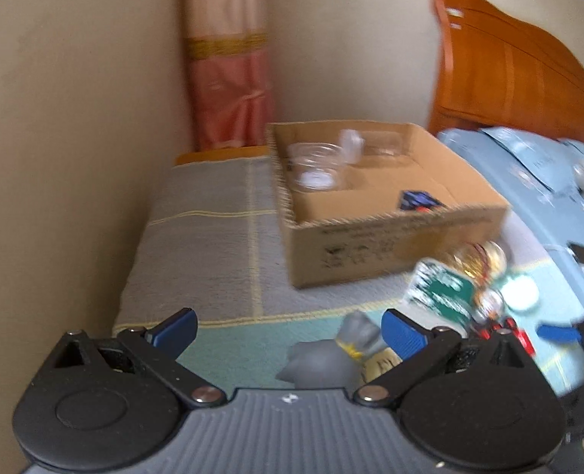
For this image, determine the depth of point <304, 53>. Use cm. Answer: 91.2
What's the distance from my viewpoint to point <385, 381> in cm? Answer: 6.3
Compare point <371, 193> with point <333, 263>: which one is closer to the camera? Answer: point <333, 263>
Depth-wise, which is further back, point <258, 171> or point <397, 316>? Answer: point <258, 171>
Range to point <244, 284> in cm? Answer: 26.8
